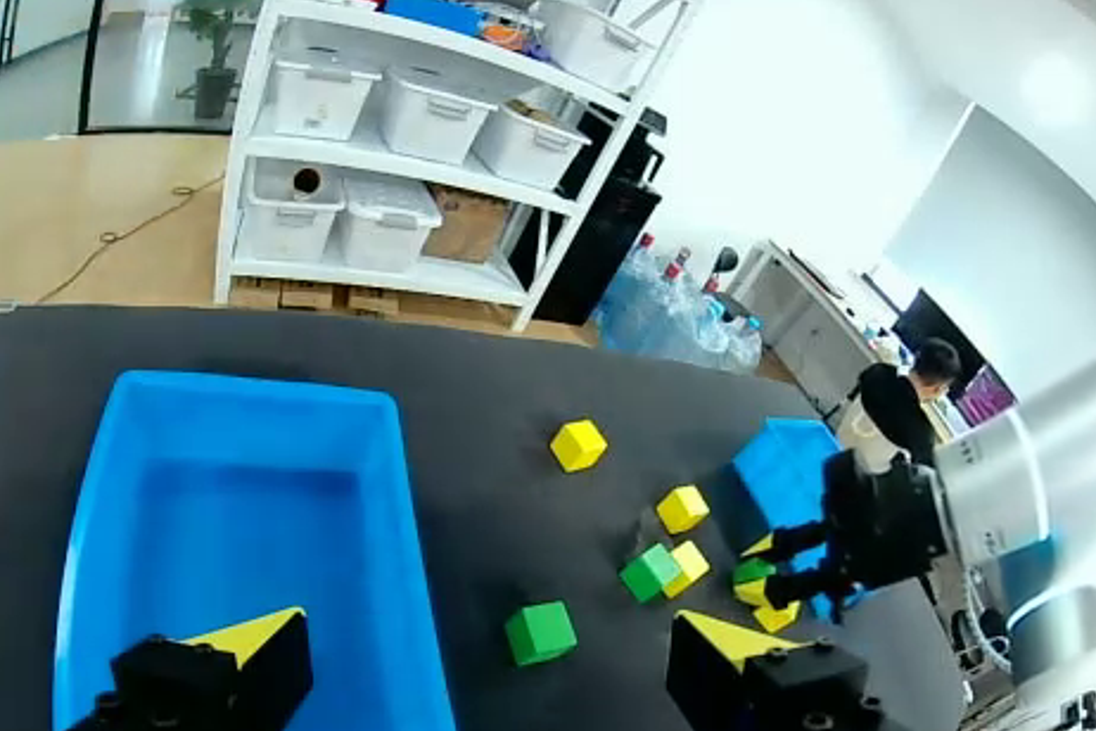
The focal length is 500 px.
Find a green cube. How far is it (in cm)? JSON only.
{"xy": [542, 632], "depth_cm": 28.1}
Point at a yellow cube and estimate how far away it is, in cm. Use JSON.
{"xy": [577, 447], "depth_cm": 41.0}
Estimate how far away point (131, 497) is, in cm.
24.0
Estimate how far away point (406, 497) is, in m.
0.255
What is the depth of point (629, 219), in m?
1.711
